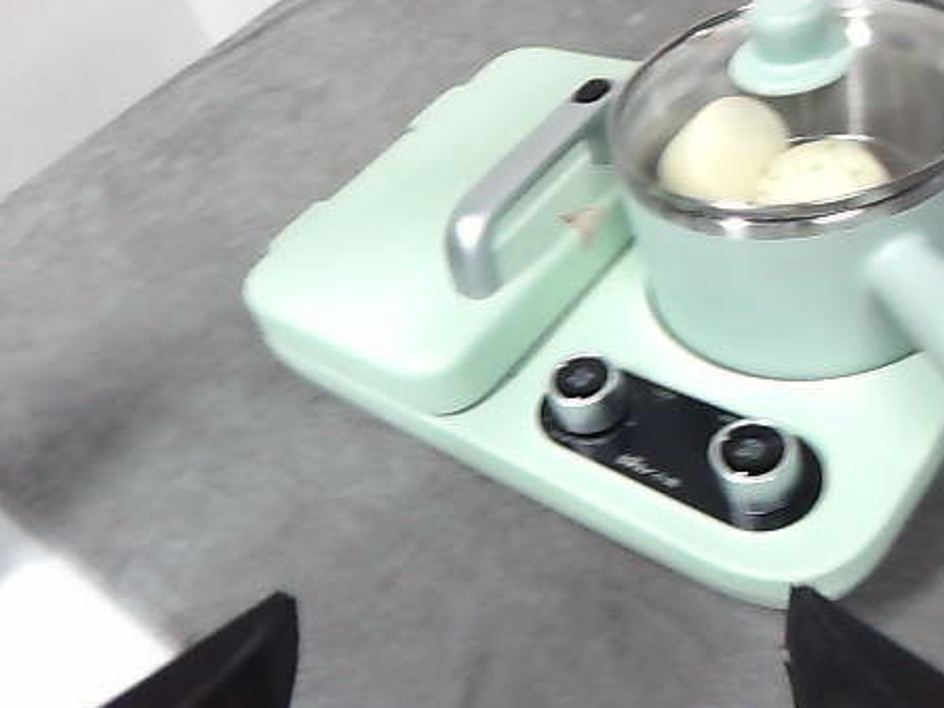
If the twisted bun at pixel [822, 167] must leave the photo by the nearest side, which way does it travel, right or left?
Right
In the camera's view, which way, left or right, should the smooth bun at pixel [723, 146] be pushed to move it toward the gripper?
Left
